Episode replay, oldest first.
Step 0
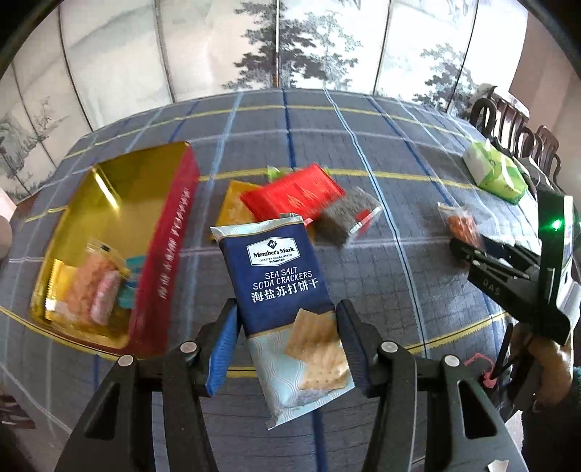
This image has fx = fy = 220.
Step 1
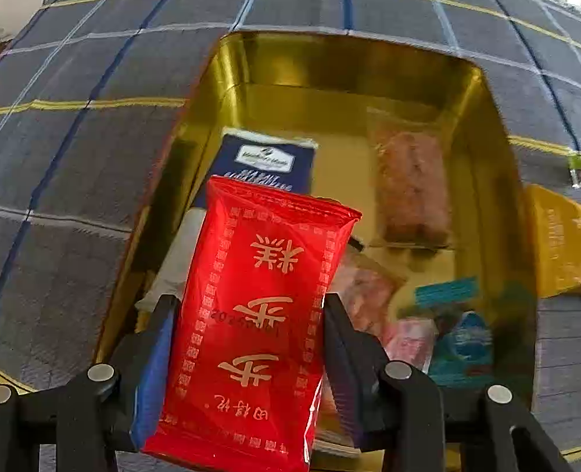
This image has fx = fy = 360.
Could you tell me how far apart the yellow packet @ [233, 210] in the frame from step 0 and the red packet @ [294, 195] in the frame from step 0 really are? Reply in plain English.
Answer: Around 63 millimeters.
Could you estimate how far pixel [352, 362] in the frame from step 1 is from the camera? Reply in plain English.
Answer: About 86 millimeters.
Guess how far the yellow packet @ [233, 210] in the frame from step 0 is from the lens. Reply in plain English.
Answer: Maybe 217 millimeters.
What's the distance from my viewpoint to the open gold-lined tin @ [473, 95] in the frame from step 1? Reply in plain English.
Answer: 204 millimeters from the camera.
